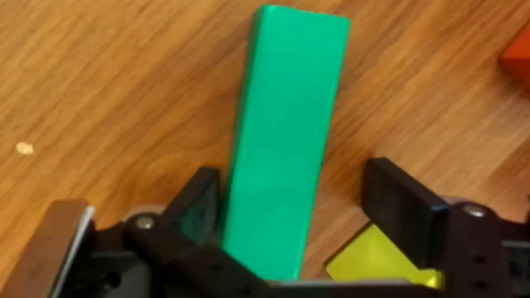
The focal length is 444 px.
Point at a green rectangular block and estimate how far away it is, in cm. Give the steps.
Pixel: (286, 134)
Edges: (234, 134), (324, 152)
Apparent size = sqrt((324 - 234)^2 + (152 - 134)^2) = 92 px
Physical size: about 3.3 cm
Depth = focal length * physical size / apparent size = 444 * 3.3 / 92 = 15.9 cm
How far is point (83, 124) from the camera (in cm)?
16.9
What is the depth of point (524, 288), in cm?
11.8
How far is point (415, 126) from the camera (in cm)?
18.2
